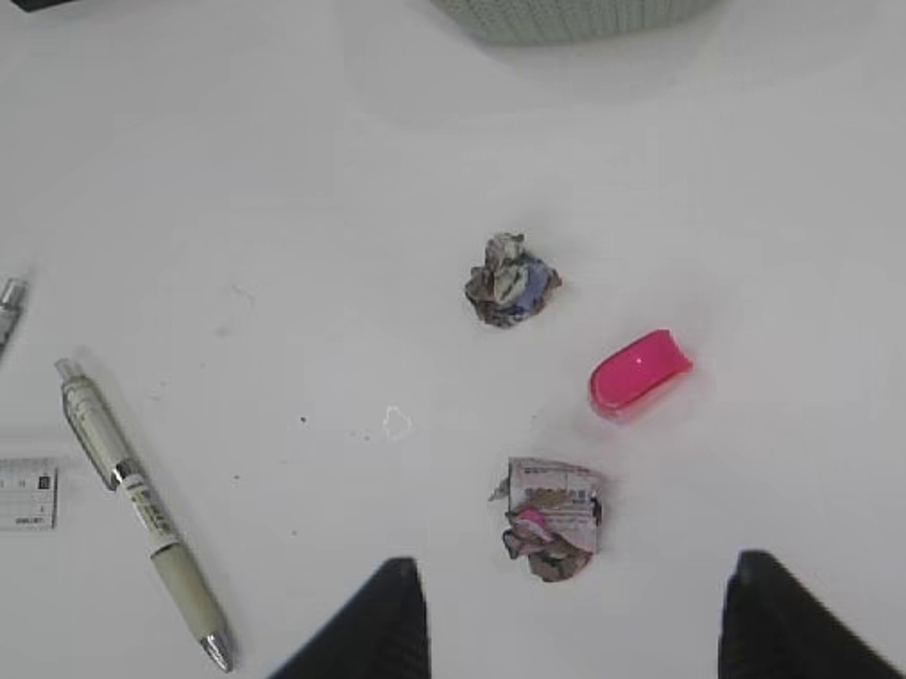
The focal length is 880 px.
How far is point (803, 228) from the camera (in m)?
0.347
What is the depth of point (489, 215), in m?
0.365
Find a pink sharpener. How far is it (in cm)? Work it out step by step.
Location: (640, 373)
Edges: (592, 403), (677, 344)
Size in the image = √((677 - 592)² + (403 - 344)²) = 103 px
Real size ≈ 3.9 cm
Distance from the camera = focal length × real size / size in the image = 880 × 3.9 / 103 = 33.3 cm
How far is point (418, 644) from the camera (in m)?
0.109
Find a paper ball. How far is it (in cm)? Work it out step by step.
Location: (552, 518)
Edges: (541, 577), (552, 461)
Size in the image = √((552 - 541)² + (577 - 461)²) = 117 px
Real size ≈ 4.4 cm
Distance from the camera = focal length × real size / size in the image = 880 × 4.4 / 117 = 33.1 cm
